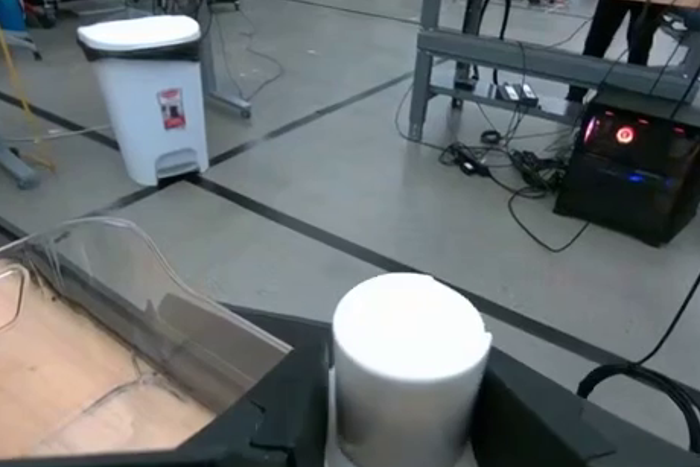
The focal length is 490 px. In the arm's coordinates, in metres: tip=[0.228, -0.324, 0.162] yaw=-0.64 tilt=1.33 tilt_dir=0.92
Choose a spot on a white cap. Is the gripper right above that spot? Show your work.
White cap: at (410, 347)
Spot straight below the gripper: below the picture
Gap right in the picture: about -0.004 m
Gap up in the picture: about -0.025 m, after correcting for the viewing angle (in raw pixels, the point is above the landing spot)
Picture right, in the arm's axes = (cos(yaw), sin(yaw)) = (cos(-0.64), sin(-0.64)) = (0.802, -0.597)
Picture up, in the arm's axes = (-sin(yaw), cos(yaw)) = (0.597, 0.802)
Move = gap right * picture right + gap up * picture up = -0.004 * (0.802, -0.597) + (-0.025) * (0.597, 0.802) = (-0.018, -0.018) m
Target = tip + move = (0.228, -0.324) + (-0.018, -0.018) = (0.210, -0.342) m
Length of the move = sqrt((-0.018)^2 + (-0.018)^2) = 0.025 m
Lined up (within 0.02 m)? 0.025 >= 0.02, so no
